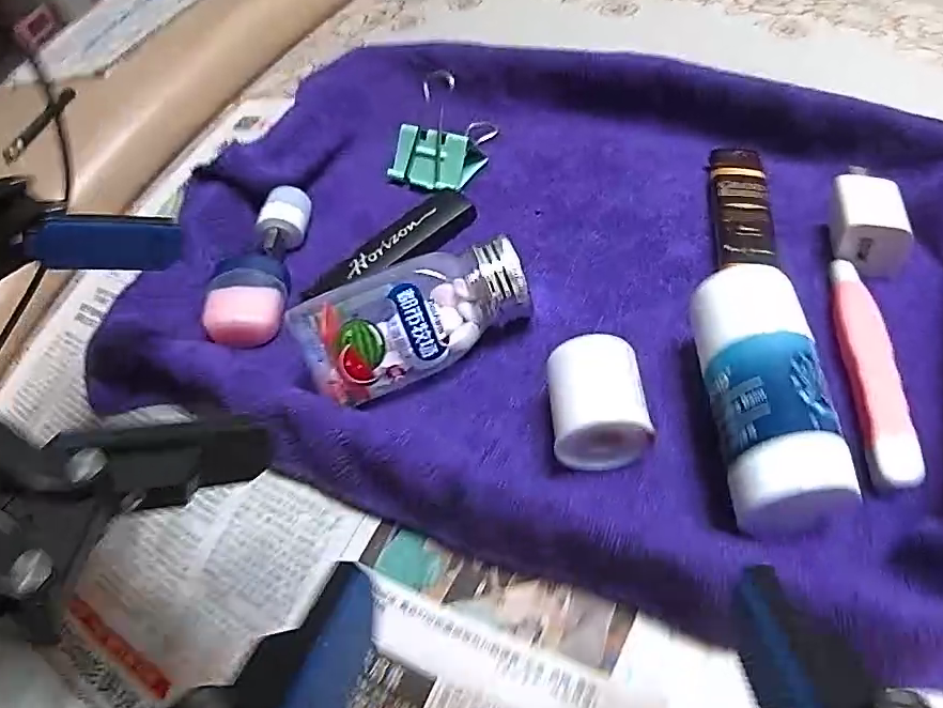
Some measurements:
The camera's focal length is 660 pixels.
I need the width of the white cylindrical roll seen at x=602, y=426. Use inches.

Approx. 1.1 inches

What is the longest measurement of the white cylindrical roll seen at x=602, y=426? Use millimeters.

Approx. 42 millimeters

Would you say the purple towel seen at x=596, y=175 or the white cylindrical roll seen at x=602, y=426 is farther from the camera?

The purple towel

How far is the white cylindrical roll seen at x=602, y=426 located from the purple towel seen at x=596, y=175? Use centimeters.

Approx. 14.2 centimeters

